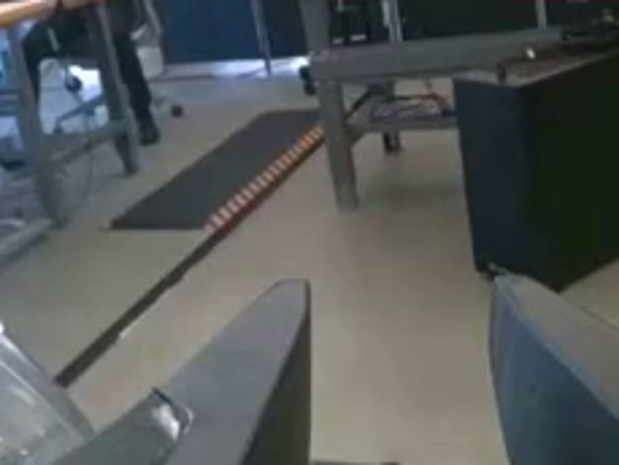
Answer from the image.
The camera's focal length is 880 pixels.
With the spot at <496, 123> set to zero depth, the spot at <374, 268> sits at forty-six centimetres.
A straight line from the spot at <79, 201> to the spot at <58, 22> would be seventy-one centimetres long.
Of the two, the spot at <58, 22> and the spot at <498, 439>, the one nearest the camera is the spot at <498, 439>.
The range from the camera to the spot at <141, 125> is four hundred nine centimetres.
The camera's distance to the spot at <79, 201> comes out to three hundred fifty-six centimetres.
From the lens, the spot at <133, 241> is about three hundred five centimetres away.
A string stretched from the spot at <498, 439> to the spot at <141, 125> would measure two hundred seventy-eight centimetres.
